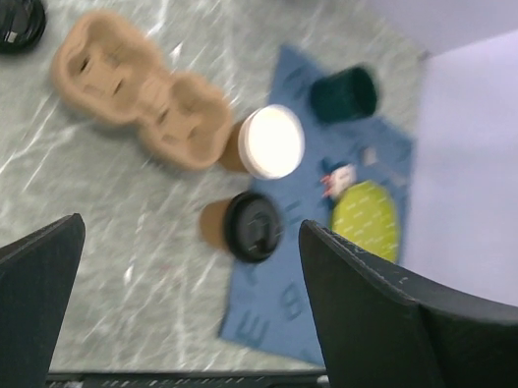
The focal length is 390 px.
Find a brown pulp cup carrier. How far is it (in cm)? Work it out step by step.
Location: (111, 75)
Edge pixels: (64, 41), (225, 142)
Span in the image = √((225 − 64)² + (142 − 41)²) = 190 px
True span ≈ 21.2 cm
Distance = focal length × true span ÷ span in the image = 390 × 21.2 ÷ 190 = 43.5 cm
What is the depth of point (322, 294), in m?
0.119
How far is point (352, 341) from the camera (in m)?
0.095
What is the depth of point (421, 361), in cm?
6.5
